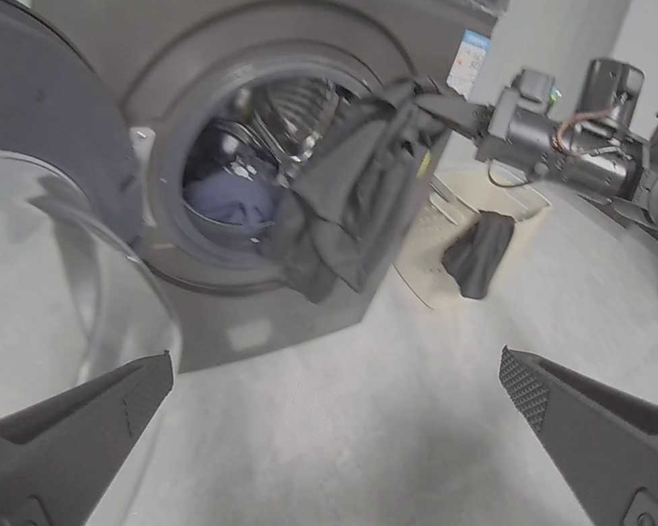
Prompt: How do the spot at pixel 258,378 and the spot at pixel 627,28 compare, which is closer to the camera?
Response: the spot at pixel 258,378

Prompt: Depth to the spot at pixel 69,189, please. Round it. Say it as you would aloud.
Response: twenty-one centimetres

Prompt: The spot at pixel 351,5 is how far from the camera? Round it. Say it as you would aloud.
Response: thirty-one centimetres

